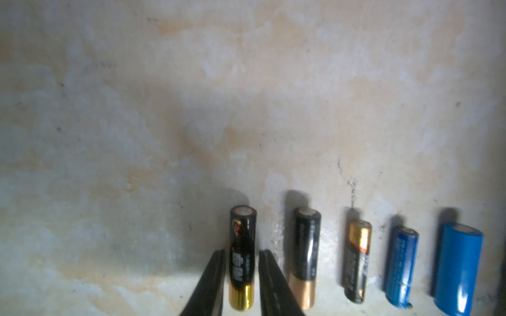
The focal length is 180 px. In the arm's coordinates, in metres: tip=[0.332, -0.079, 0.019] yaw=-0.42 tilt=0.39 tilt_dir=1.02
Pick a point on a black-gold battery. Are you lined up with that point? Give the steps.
Black-gold battery: at (243, 227)
Where the gripper would land: (247, 258)
Offset right in the image ≈ -0.003 m
Offset up in the image ≈ 0.021 m
Image right, in the arm's axes = (cos(yaw), sin(yaw)) = (cos(-0.42), sin(-0.42)) = (0.913, -0.408)
Image up, in the arm's axes = (-sin(yaw), cos(yaw)) = (0.408, 0.913)
Move = offset right × image right + offset up × image up = -0.003 × (0.913, -0.408) + 0.021 × (0.408, 0.913) = (0.006, 0.020) m
Target = tip + move = (0.332, -0.079) + (0.006, 0.020) = (0.338, -0.059) m
Distance to move = √(0.006² + 0.020²) = 0.021 m
Lined up (within 0.02 m)? 0.021 ≥ 0.02, so no
